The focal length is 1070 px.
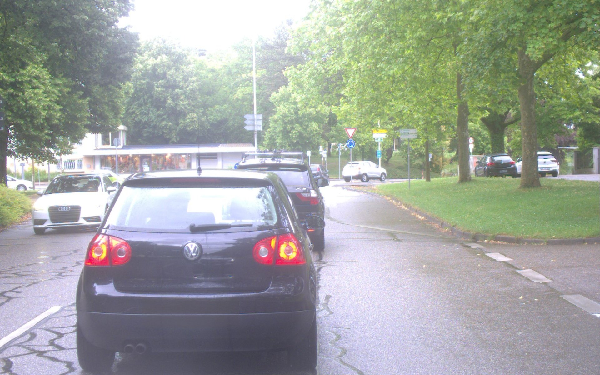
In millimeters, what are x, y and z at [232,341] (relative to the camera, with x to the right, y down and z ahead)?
(-430, 1029, 7053)

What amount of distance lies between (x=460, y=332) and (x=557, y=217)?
1457 centimetres

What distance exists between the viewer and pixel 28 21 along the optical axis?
1251 inches

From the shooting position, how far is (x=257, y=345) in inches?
281

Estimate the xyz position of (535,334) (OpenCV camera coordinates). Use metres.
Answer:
(2.16, 1.36, 9.73)

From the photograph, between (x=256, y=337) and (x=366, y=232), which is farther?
(x=366, y=232)

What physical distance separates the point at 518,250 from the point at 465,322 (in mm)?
8661

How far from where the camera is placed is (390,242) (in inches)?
830

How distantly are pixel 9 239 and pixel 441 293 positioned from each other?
1394 centimetres

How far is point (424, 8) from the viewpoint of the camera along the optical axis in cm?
3460

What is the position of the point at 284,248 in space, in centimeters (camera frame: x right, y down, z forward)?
(-9, 43, 725)

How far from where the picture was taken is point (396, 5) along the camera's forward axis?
1355 inches

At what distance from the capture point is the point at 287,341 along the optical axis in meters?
7.16

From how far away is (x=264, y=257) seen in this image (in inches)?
286

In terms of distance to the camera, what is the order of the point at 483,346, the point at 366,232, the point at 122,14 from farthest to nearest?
1. the point at 122,14
2. the point at 366,232
3. the point at 483,346

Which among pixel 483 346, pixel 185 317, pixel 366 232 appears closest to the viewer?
pixel 185 317

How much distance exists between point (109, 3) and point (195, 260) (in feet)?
66.4

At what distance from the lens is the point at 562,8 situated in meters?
19.3

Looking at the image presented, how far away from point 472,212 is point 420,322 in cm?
1782

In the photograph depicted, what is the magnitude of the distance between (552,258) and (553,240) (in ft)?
10.7

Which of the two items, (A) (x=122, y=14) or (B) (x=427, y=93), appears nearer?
(A) (x=122, y=14)

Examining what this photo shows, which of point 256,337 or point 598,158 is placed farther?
point 598,158

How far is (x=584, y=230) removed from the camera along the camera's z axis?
20130 mm
